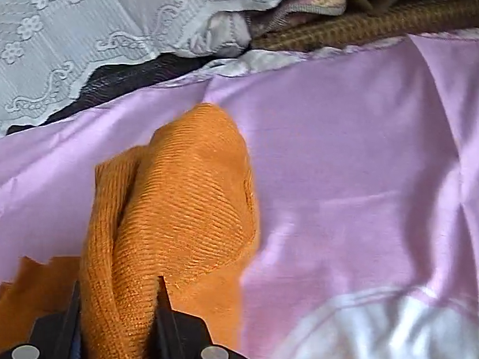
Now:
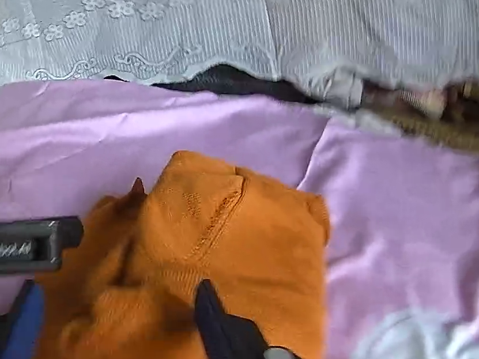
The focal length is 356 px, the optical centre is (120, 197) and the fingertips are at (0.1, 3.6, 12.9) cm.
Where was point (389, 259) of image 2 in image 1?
[303, 236]
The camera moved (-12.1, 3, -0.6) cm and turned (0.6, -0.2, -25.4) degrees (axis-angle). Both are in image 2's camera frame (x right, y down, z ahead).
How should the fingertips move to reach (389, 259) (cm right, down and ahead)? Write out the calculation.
In image 1: (303, 236)
Lens distortion: too large to triangulate
Depth ≈ 23.0 cm
Right of the camera ≈ 22.4 cm
Down from the camera ≈ 5.1 cm
From the fingertips = (right, down, depth) - fingertips = (22.4, 5.1, 23.0) - (0.1, 3.6, 12.9) = (22.3, 1.5, 10.1) cm
Between the fingers? no
